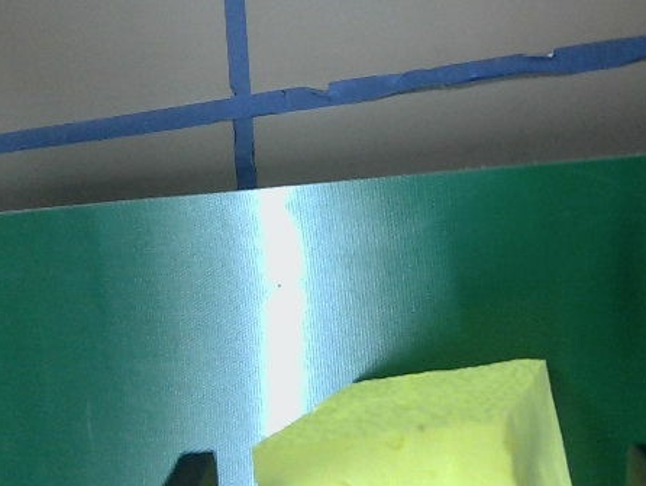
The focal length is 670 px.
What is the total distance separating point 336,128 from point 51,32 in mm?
161

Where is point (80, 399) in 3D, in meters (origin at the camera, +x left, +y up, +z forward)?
(0.087, -0.056, 0.250)

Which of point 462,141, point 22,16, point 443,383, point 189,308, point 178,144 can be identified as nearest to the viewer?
point 443,383

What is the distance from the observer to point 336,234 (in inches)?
8.03

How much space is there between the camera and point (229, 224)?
219 millimetres

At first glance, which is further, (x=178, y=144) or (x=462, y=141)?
(x=178, y=144)

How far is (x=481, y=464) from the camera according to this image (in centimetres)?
12.7

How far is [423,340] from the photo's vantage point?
19.5cm

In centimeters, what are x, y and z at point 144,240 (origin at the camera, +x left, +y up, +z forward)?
(6.1, 0.1, 23.3)

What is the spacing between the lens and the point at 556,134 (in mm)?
240

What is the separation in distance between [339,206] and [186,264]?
0.194 ft

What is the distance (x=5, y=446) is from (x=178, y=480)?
0.539 feet

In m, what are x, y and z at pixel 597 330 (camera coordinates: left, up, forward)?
(-0.073, -0.023, 0.175)

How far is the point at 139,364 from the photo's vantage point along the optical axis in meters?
0.238

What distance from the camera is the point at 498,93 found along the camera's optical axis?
247 mm

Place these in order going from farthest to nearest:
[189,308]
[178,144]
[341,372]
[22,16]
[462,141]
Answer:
1. [22,16]
2. [178,144]
3. [462,141]
4. [189,308]
5. [341,372]

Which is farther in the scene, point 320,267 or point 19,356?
point 19,356

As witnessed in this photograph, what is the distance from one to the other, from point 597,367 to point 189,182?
19.8cm

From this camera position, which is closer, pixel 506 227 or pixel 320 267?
pixel 506 227

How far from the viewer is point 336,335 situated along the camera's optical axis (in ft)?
0.679

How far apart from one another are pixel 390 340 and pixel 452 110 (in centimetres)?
10.2

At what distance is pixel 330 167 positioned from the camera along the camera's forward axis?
279 mm

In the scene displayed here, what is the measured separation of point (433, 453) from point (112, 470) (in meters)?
0.154
